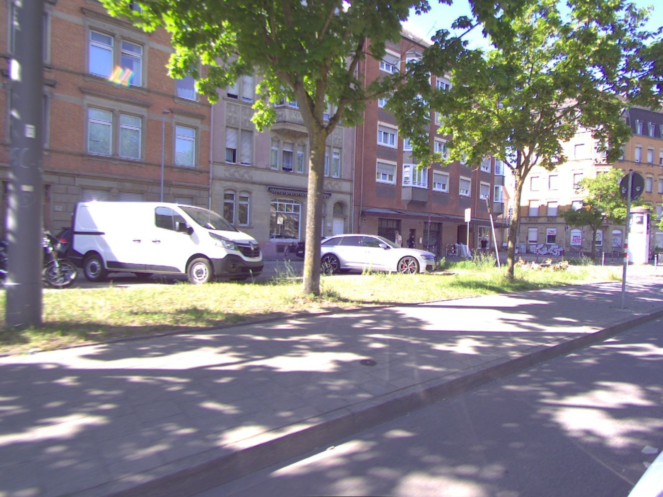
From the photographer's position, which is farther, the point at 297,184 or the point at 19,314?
the point at 297,184

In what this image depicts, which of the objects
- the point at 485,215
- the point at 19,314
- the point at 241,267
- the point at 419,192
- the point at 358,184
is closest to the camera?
the point at 19,314

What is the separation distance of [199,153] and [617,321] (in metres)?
21.1

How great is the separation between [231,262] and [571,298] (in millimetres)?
8023

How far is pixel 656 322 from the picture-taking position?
7963mm

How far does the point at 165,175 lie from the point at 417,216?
1758 centimetres

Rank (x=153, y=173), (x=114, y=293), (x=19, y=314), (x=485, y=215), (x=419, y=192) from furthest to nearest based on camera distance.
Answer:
(x=485, y=215)
(x=419, y=192)
(x=153, y=173)
(x=114, y=293)
(x=19, y=314)

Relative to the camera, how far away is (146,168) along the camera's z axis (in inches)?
843

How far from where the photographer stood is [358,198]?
29228mm

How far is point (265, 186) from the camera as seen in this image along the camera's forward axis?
25.3 metres

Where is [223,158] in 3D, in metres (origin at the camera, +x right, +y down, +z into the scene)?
(-6.14, -4.98, 23.86)

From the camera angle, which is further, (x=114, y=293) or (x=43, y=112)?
(x=114, y=293)

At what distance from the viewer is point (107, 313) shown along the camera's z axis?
235 inches

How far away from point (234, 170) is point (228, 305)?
726 inches

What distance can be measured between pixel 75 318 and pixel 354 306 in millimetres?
4155

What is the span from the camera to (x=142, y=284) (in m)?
9.67

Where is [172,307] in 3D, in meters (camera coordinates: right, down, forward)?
(-2.49, 0.90, 6.61)

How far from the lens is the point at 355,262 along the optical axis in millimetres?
14850

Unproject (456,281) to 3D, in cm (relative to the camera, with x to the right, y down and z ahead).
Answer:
(360, 90, 1174)

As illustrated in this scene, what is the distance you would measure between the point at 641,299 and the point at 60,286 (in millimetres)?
13565

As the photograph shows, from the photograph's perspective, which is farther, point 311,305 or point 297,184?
point 297,184

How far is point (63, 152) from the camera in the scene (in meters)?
19.1

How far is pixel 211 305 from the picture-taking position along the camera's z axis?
6.85 m
